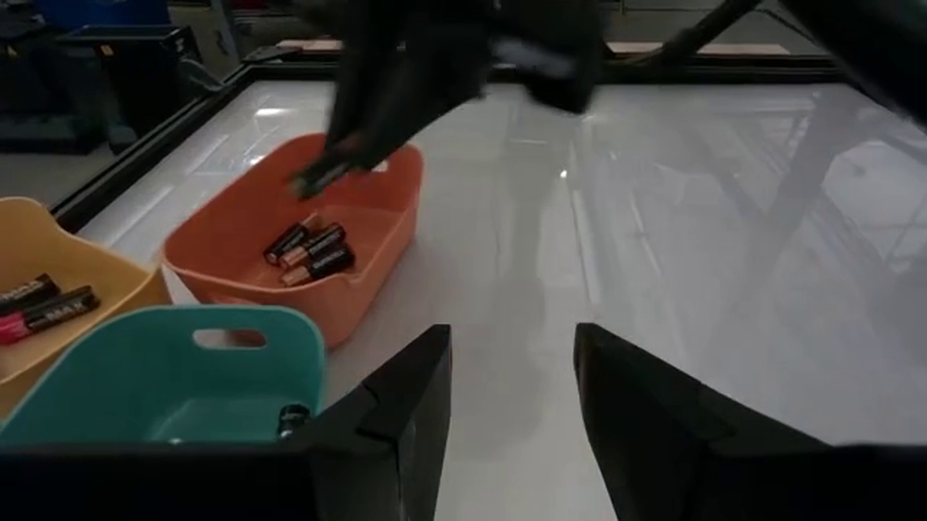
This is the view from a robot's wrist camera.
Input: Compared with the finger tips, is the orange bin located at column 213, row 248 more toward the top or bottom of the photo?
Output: Top
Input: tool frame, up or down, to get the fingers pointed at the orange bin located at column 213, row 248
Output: Down
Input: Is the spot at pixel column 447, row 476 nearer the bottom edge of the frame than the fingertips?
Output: Yes
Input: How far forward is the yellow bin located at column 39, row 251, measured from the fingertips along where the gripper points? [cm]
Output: About 18.3 cm
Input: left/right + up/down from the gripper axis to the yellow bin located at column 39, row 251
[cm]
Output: 28.3 cm to the left; 3.7 cm down
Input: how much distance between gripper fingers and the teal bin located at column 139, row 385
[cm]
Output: About 18.6 cm
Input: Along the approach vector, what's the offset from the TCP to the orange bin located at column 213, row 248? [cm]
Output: About 16.2 cm
